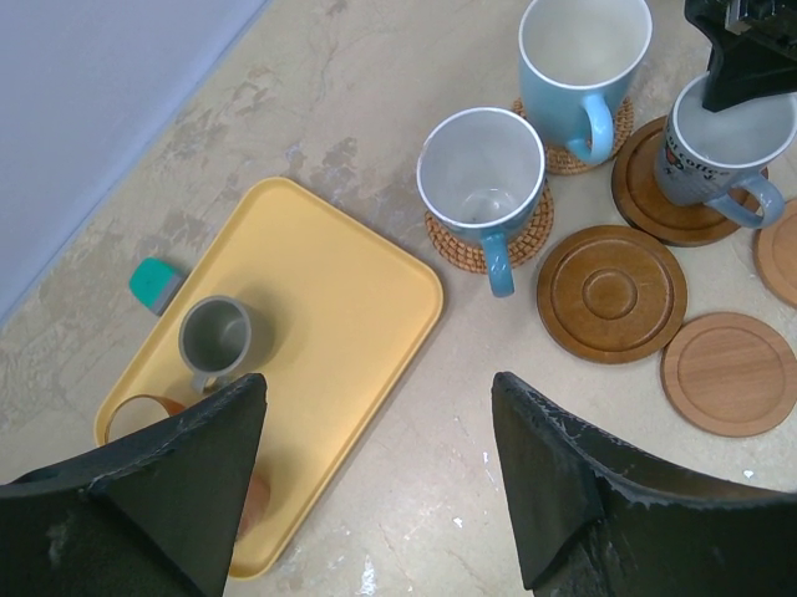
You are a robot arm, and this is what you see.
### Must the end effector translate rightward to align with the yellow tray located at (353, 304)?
No.

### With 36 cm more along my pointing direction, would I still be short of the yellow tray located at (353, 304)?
No.

